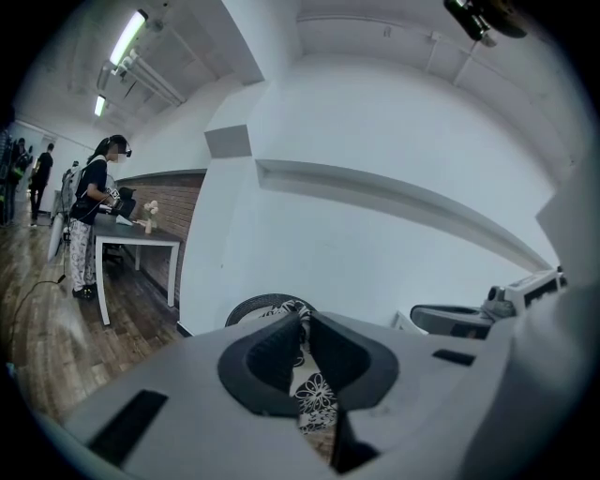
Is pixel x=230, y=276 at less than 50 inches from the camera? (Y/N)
Y.
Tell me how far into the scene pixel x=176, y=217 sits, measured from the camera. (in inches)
About 47.6 inches.
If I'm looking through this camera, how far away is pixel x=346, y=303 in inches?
About 31.7 inches.
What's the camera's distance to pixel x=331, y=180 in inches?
About 34.5 inches.
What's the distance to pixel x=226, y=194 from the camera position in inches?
About 32.8 inches.
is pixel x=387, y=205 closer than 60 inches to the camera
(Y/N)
Y.
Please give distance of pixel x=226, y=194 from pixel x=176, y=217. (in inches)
About 36.5 inches.
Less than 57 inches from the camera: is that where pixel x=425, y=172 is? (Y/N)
Y.
